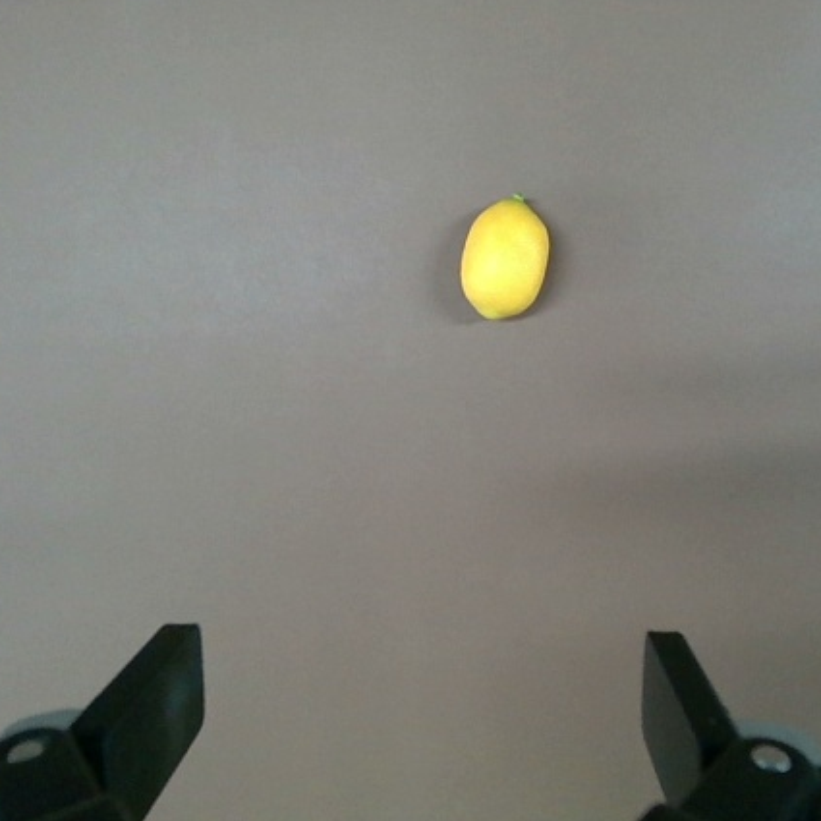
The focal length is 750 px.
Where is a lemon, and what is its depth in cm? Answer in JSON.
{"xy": [507, 250], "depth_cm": 51.9}
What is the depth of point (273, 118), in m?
0.576
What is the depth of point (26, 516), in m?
0.616
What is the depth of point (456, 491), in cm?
60.7
